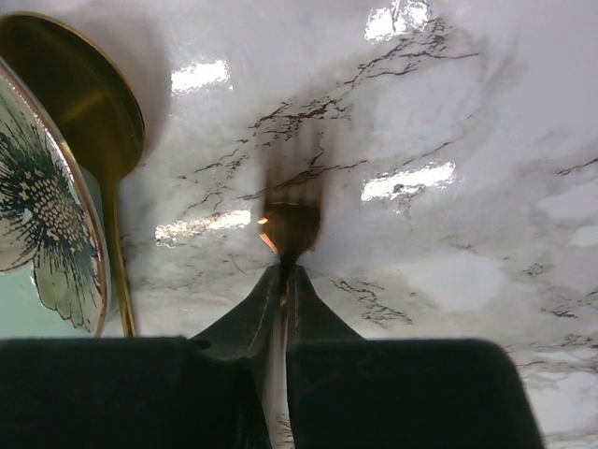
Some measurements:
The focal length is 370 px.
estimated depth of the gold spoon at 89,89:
107 mm.
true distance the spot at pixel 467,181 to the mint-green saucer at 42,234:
158 mm.
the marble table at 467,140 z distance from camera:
123 mm.
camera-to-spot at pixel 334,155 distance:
128 mm.
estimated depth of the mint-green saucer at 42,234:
136 mm.
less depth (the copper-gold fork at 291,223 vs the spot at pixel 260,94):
The spot at pixel 260,94.
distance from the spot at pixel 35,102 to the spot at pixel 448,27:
120 mm.
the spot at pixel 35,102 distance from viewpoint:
101 mm.
